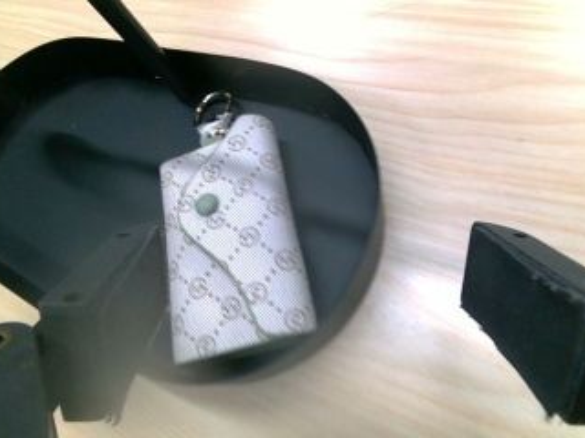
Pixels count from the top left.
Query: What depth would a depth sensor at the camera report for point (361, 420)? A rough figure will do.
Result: about 15 cm
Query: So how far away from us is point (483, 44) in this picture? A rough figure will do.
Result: about 20 cm
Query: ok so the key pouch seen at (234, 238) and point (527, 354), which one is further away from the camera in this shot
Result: the key pouch seen at (234, 238)
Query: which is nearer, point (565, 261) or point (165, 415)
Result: point (565, 261)
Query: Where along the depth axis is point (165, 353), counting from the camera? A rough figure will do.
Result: about 18 cm
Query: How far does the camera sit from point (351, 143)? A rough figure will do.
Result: about 20 cm
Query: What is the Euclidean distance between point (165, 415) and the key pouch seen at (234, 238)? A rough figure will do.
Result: about 9 cm
